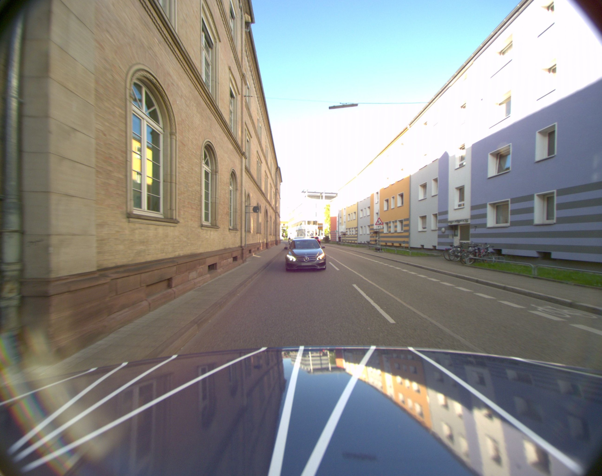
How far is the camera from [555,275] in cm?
742

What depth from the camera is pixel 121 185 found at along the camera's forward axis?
136 inches

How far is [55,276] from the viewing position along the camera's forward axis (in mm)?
2446

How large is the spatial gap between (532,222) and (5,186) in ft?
50.0

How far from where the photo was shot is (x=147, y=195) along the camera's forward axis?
4.77 meters

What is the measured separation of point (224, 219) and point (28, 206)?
6473 mm

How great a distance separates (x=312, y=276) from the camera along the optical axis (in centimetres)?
875

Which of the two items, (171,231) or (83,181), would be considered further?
(171,231)

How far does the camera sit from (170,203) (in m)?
5.11

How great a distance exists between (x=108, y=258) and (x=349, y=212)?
40.3 m

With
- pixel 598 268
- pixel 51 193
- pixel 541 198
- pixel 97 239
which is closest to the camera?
pixel 51 193

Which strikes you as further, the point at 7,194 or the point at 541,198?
the point at 541,198

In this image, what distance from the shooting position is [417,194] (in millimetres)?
19102

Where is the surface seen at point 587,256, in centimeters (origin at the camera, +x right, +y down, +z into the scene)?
(1023, 56, 758)

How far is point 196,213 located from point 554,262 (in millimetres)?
14043

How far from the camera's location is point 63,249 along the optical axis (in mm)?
2552

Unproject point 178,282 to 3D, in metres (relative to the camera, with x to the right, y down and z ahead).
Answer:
(-2.96, 1.01, 5.05)

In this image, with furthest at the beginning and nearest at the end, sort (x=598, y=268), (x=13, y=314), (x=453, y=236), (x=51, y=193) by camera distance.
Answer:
(x=453, y=236) > (x=598, y=268) > (x=51, y=193) > (x=13, y=314)

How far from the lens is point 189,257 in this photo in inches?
227

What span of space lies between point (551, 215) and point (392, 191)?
51.0 ft

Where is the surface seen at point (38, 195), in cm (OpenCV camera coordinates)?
(-285, -48, 228)

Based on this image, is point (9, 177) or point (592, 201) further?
point (592, 201)

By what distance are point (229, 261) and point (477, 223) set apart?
1396 centimetres
